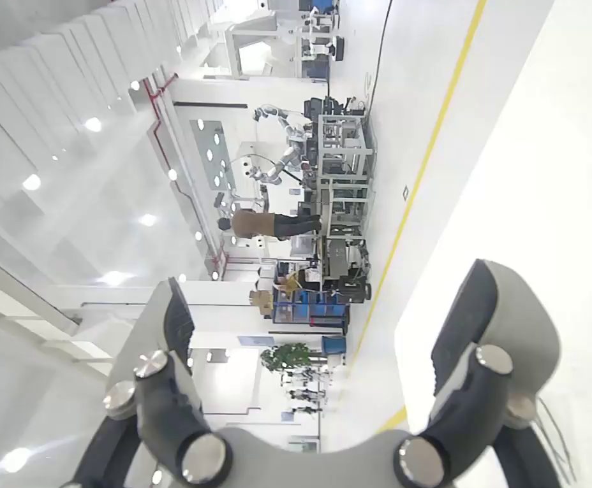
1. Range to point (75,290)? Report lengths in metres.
4.99
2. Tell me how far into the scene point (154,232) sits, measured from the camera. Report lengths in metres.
6.43
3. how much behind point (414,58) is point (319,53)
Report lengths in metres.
3.57
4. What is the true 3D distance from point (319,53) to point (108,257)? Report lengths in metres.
5.86
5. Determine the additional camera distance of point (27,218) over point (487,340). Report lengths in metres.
4.22
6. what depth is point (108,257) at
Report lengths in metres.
5.46
